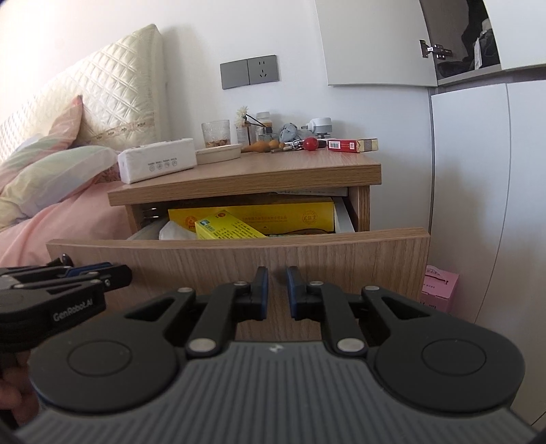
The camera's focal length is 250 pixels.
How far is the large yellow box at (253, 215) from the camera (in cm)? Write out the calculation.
Actual size ≈ 24.7 cm
Edges: (169, 219), (334, 213)
Size in the image = √((334 - 169)² + (219 - 213)²) = 165 px
Depth = focal length × actual size / size in the image = 250 × 24.7 / 165 = 37.4 cm
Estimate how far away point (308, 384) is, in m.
0.044
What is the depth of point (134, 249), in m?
0.159
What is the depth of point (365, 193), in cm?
31.0
